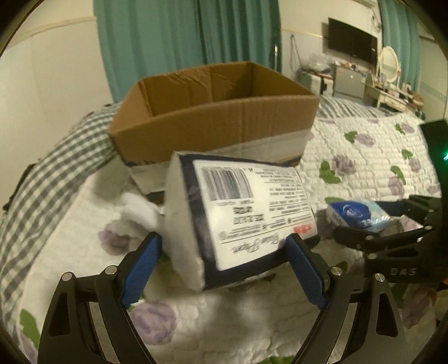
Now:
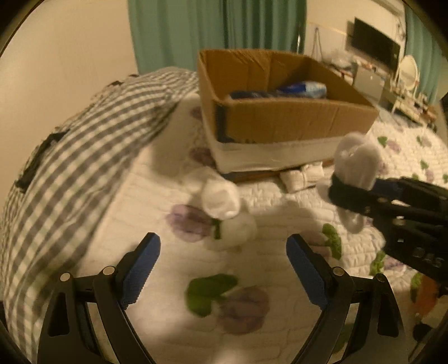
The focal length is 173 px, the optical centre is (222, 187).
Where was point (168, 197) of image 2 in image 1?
[104, 216]
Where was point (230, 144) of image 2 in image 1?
[135, 167]
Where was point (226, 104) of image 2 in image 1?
[116, 133]
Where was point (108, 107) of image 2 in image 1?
[67, 140]
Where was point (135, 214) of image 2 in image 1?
[77, 230]
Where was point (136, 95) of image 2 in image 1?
[92, 127]
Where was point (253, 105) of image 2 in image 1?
[138, 128]
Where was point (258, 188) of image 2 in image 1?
hidden
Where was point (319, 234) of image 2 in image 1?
hidden
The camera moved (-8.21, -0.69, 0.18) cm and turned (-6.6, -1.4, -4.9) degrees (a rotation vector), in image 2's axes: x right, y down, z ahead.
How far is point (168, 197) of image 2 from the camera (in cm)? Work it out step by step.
In image 1: (104, 216)
Lens distortion: too large to triangulate
Depth: about 16.9 cm
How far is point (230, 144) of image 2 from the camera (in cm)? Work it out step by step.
In image 1: (135, 167)
Lens distortion: too large to triangulate
Depth: about 14.3 cm
